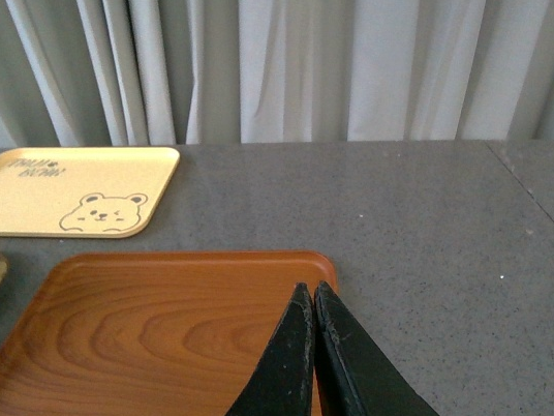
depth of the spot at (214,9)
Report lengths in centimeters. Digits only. 59.7
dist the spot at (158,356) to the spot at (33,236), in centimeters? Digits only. 27.0
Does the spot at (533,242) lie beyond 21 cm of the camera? yes
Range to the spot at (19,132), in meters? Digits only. 0.725
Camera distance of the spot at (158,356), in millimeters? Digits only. 367
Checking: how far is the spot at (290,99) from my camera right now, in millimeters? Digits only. 658
